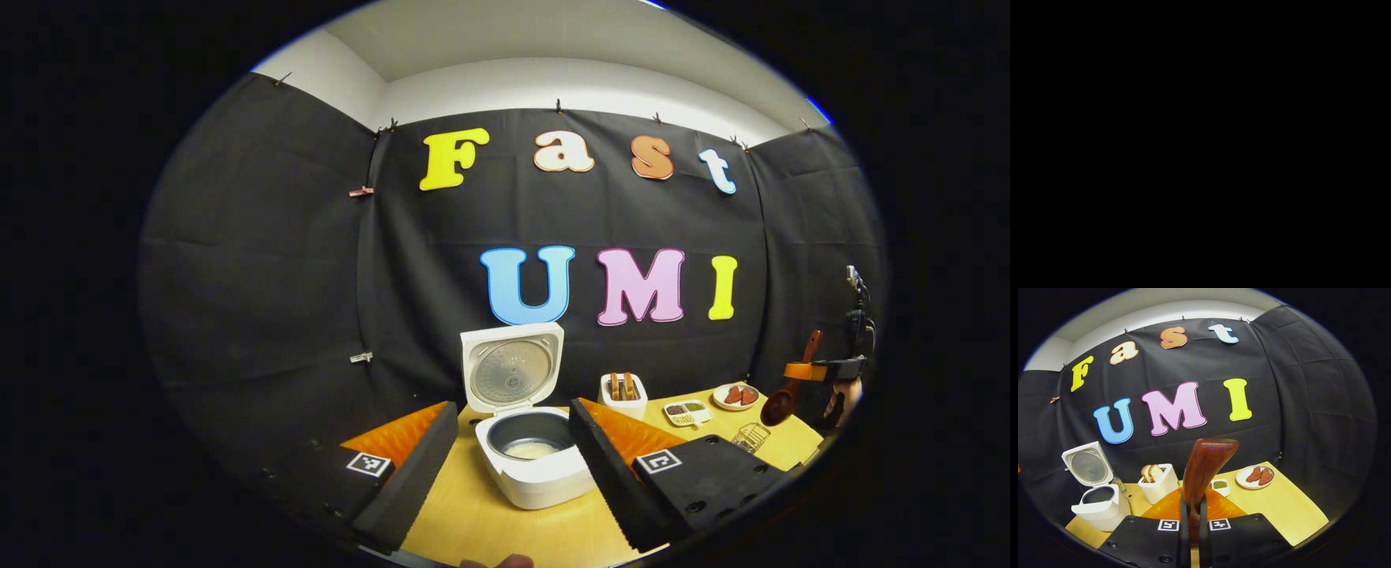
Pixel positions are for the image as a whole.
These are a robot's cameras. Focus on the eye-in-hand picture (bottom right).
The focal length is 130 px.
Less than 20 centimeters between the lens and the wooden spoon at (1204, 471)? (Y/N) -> Y
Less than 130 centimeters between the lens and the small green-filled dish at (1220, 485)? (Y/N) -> Y
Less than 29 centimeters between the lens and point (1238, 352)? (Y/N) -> N
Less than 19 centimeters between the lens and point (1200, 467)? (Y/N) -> Y
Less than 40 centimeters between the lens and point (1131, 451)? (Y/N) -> N
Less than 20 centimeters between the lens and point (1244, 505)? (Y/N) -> N
